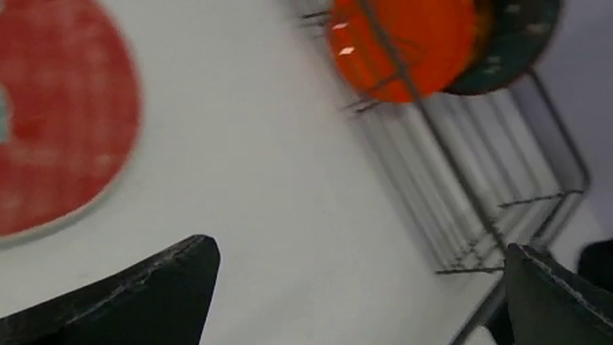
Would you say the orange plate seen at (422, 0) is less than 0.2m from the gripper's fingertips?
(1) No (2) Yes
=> 1
